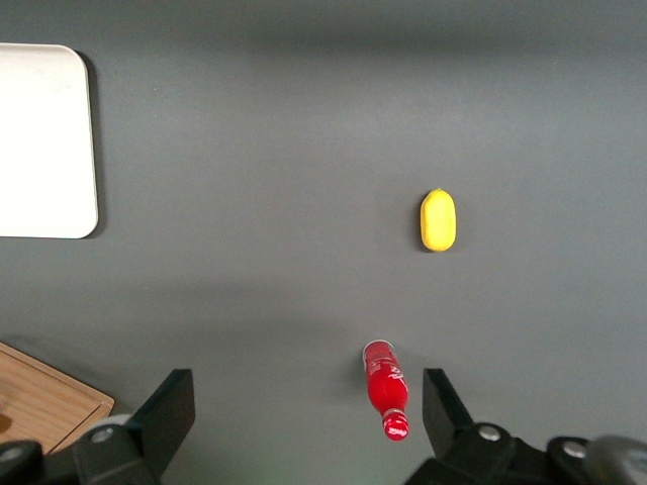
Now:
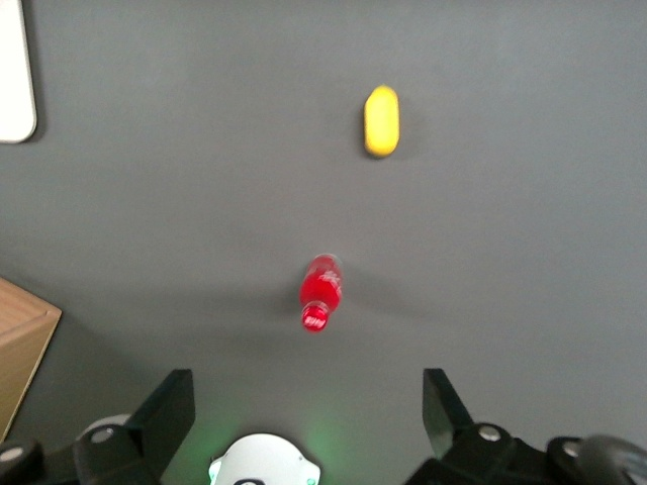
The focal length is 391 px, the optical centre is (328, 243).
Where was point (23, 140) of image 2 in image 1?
[85, 236]
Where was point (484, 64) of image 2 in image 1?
[529, 164]
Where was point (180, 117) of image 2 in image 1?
[241, 214]
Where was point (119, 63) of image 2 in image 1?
[182, 164]
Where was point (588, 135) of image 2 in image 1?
[623, 227]
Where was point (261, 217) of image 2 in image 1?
[318, 307]
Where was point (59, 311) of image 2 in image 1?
[111, 400]
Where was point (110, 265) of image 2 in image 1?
[166, 354]
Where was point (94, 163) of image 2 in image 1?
[154, 257]
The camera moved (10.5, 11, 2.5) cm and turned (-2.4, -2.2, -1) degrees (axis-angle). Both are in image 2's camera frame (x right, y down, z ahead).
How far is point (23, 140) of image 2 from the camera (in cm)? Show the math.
Same point in image 1: (85, 236)
Lens distortion: small
With the camera's turn undone = (85, 236) rotated by (2.4, 2.2, 1) degrees = (105, 216)
Shift in x = 105 - 23 = 82 px
Pixels from centre = 105 - 328 = -223 px
Depth = (focal length * move right - pixels from centre * move ahead) / shift = (391 * 10.5 - (-223) * 2.5) / 82 = (4105.5 - (-557.5)) / 82 = 4663 / 82 = 56.9 cm
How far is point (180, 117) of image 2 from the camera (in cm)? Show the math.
Same point in image 1: (241, 214)
Lens distortion: small
With the camera's turn undone = (241, 214) rotated by (2.4, 2.2, 1) degrees = (257, 196)
Shift in y = 196 - 117 = 79 px
Pixels from centre = 196 - 243 = -47 px
Depth = (focal length * move down - pixels from centre * move ahead) / shift = (391 * 11 - (-47) * 2.5) / 79 = (4301 - (-117.5)) / 79 = 4418.5 / 79 = 55.9 cm
